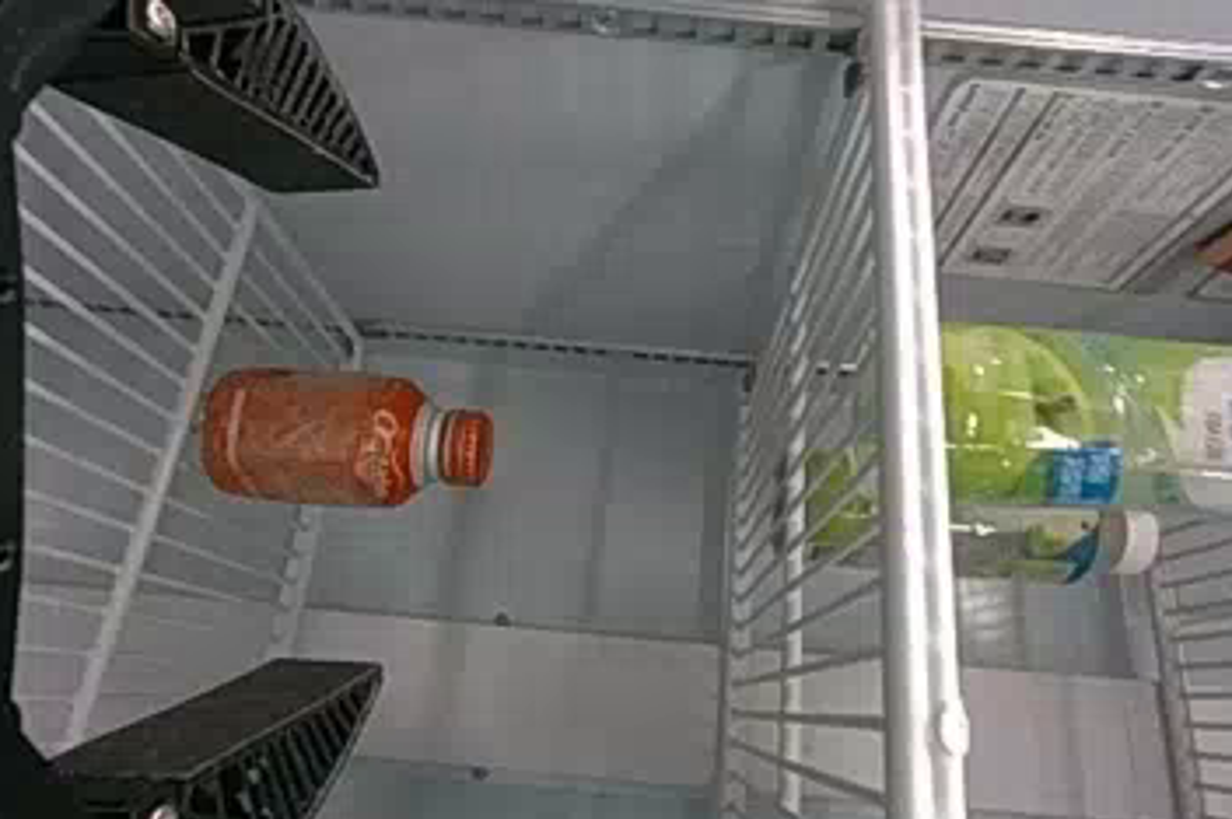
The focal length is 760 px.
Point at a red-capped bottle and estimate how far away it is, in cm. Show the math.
Pixel: (320, 439)
Edge pixels: (203, 430), (490, 449)
Apparent span = √((490 − 203)² + (449 − 430)²) = 288 px
Actual span ≈ 13.0 cm
Depth = focal length × actual span / apparent span = 760 × 13.0 / 288 = 34.3 cm
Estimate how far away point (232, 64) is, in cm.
13.7
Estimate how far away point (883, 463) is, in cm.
18.0
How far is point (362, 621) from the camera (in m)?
0.48
